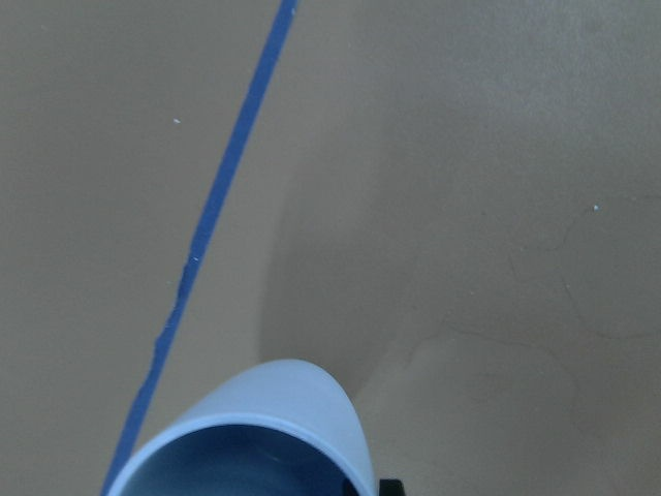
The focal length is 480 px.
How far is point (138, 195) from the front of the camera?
0.294 metres

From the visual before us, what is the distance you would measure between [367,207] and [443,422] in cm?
12.7

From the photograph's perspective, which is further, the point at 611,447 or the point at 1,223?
the point at 1,223

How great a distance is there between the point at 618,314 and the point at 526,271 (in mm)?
49

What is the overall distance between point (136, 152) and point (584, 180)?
0.256 metres

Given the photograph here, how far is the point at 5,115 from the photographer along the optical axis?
306 millimetres

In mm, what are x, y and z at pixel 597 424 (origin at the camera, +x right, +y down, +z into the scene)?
(138, 92, 246)

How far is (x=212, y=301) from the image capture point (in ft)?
0.956

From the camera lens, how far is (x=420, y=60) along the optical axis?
0.875 feet

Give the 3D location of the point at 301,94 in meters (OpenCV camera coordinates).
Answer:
(-0.017, -0.089, 0.280)

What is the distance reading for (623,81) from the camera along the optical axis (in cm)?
24.4

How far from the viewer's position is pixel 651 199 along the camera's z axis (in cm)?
24.1

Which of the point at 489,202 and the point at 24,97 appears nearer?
the point at 489,202

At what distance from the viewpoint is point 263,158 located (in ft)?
0.933

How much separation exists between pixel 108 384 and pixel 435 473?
206mm

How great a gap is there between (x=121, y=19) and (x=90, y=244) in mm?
141

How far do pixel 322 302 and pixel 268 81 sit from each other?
0.135m

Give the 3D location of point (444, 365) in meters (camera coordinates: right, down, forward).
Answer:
(0.063, 0.066, 0.263)

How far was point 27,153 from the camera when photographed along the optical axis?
30.2 cm

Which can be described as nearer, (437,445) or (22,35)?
(437,445)

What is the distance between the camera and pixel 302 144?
280 millimetres
